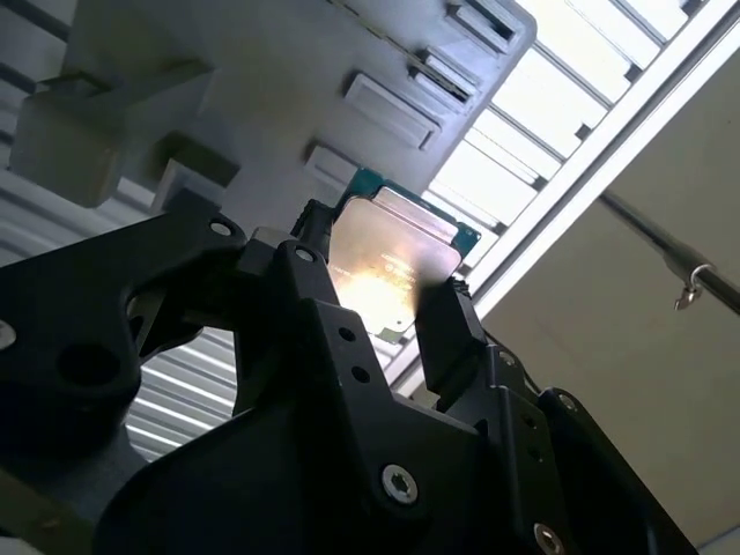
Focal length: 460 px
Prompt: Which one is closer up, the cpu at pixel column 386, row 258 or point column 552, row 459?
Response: point column 552, row 459

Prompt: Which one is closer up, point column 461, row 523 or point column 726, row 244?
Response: point column 461, row 523

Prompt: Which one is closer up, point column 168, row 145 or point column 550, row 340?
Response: point column 168, row 145

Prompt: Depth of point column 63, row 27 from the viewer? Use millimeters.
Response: 252

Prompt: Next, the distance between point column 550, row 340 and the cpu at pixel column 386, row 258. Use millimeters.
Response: 1404

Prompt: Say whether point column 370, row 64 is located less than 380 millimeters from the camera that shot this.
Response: yes

